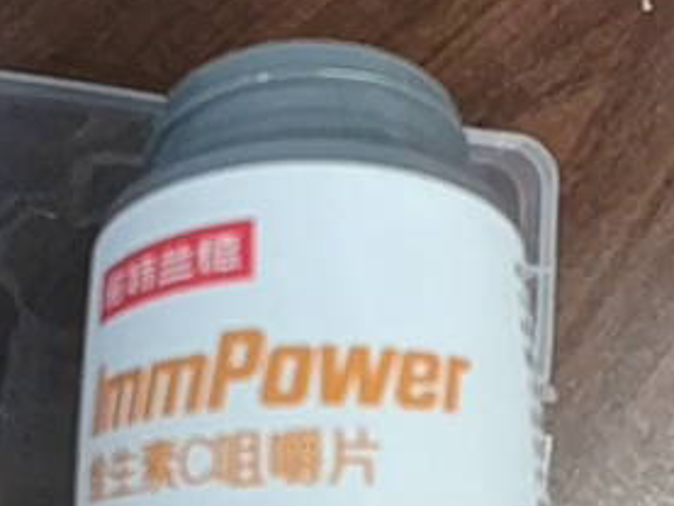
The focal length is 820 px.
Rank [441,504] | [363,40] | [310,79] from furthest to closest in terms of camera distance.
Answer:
[363,40]
[310,79]
[441,504]

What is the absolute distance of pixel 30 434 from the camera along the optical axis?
15.6 cm

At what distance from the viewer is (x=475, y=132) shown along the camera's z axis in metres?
0.174

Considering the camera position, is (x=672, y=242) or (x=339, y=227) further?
(x=672, y=242)

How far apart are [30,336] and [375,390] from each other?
11.2 centimetres

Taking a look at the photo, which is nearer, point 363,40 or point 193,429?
point 193,429

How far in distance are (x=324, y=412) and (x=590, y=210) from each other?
12.3 centimetres

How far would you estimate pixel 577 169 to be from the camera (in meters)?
0.175

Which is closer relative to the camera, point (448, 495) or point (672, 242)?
point (448, 495)

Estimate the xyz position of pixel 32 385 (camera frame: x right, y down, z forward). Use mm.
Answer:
(-62, 26, 157)

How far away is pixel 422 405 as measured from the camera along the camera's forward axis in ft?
0.226

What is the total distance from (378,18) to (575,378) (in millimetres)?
88

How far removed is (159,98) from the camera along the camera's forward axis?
168mm

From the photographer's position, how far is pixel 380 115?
0.287ft

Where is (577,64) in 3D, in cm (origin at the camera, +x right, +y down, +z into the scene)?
(5.4, -4.4, 17.9)

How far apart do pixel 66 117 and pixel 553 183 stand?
104 millimetres

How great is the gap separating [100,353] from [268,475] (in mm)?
25

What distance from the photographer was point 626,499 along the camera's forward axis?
0.166 meters

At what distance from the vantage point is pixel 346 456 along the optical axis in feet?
0.214

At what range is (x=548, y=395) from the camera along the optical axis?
167 mm

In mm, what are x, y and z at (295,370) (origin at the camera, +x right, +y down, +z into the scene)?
(-3, 10, 68)

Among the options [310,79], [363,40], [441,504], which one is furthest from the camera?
[363,40]

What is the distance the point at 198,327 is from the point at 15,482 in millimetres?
106
